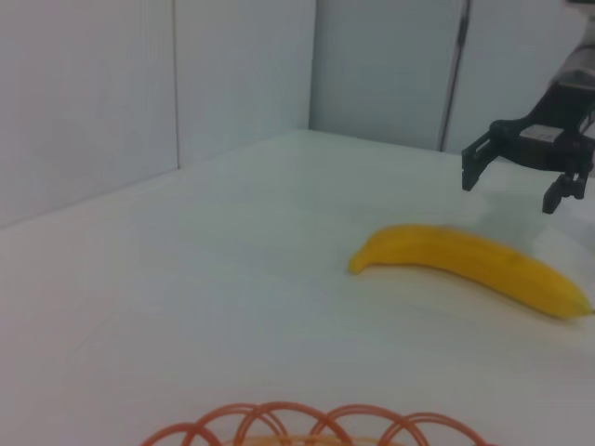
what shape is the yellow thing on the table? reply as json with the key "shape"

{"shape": "long and curved"}

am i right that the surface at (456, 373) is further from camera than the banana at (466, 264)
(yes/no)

no

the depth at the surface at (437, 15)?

around 37.2 in

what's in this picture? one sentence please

a yellow banana lies on a white surface with pale walls behind it, a black gripper at the upper right and some orange-red loops along the bottom edge.

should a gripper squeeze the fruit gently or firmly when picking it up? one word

gently

